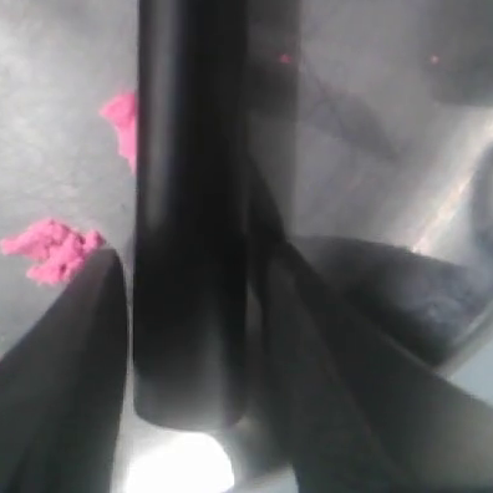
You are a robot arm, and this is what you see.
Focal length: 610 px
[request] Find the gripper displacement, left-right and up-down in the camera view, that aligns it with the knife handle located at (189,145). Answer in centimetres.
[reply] 0.0 to the left, 3.9 up
